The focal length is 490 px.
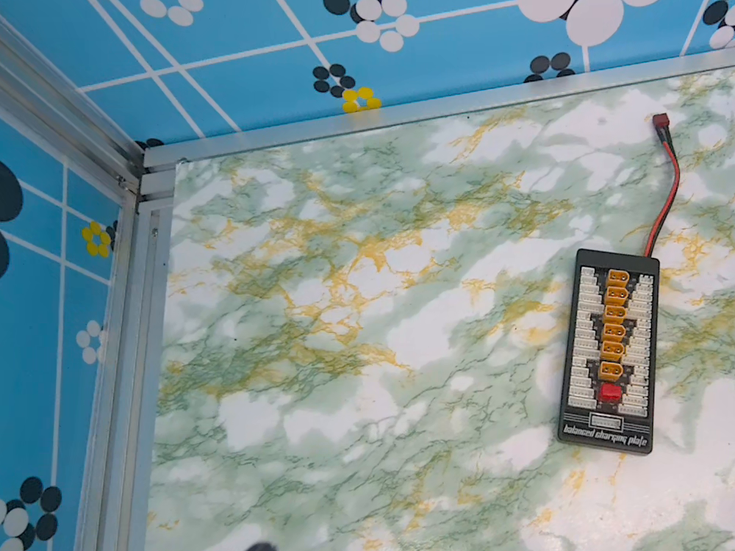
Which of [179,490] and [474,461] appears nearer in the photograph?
[474,461]

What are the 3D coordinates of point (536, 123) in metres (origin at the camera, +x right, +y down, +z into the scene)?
(0.157, -0.134, 0.441)

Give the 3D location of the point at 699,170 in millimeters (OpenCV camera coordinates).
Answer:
(292, -90, 382)

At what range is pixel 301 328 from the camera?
0.425 m

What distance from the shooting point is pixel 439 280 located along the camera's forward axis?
40.9 cm

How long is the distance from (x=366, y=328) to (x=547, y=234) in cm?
16.8

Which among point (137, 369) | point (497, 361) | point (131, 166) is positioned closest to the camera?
point (497, 361)

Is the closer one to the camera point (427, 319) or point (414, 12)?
point (427, 319)

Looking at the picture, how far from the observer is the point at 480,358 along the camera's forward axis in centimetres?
37.6

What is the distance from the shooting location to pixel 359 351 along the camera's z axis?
40.5cm

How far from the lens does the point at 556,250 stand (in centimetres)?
39.1

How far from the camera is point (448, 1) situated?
421mm

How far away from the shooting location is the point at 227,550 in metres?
0.376

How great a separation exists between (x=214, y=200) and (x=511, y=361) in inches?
11.63

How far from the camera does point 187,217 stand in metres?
0.492

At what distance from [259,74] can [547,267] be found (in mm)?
301

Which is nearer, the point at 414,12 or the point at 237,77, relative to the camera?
the point at 414,12

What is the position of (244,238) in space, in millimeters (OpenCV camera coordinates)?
(-97, -29, 470)

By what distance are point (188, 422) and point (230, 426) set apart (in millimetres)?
32

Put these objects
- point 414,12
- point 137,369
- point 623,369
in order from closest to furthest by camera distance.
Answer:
1. point 623,369
2. point 414,12
3. point 137,369

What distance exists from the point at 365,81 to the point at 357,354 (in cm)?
24.5

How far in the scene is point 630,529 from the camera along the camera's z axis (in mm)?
302

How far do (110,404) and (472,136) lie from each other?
374mm
